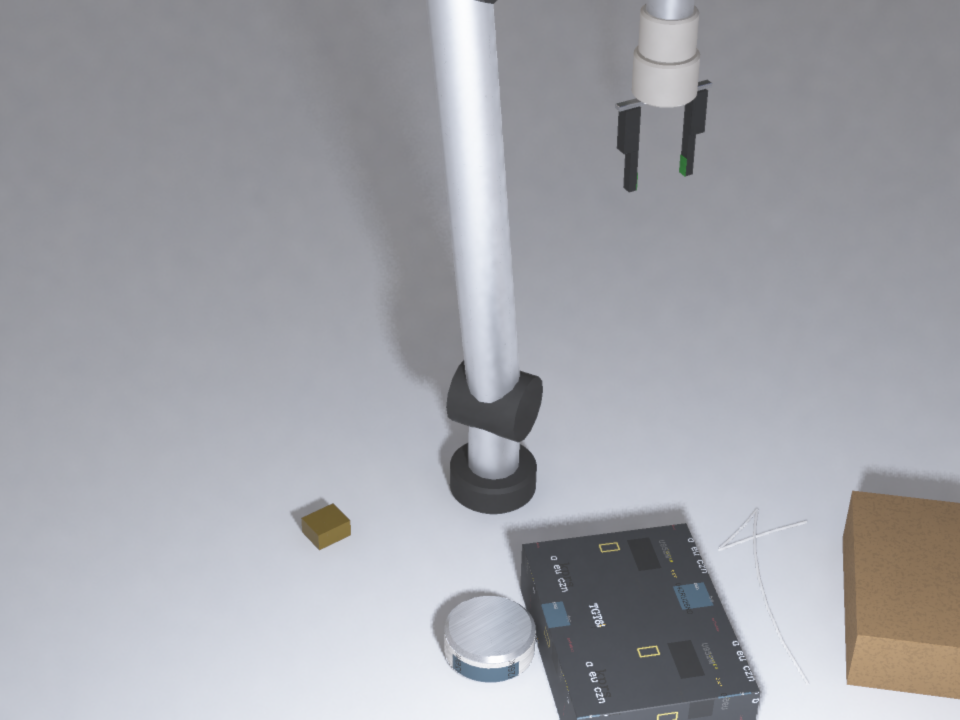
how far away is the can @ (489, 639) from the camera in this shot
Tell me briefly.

The z-distance from the camera to the can @ (489, 639) is 1.47 meters.

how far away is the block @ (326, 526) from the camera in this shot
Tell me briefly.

The z-distance from the camera to the block @ (326, 526) is 1.61 meters.

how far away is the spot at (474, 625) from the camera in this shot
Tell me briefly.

The z-distance from the camera to the spot at (474, 625) is 1.48 meters.

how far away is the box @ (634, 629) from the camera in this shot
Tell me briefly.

The z-distance from the camera to the box @ (634, 629) is 1.44 meters.

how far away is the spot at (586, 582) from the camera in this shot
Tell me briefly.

The z-distance from the camera to the spot at (586, 582) is 1.49 meters.

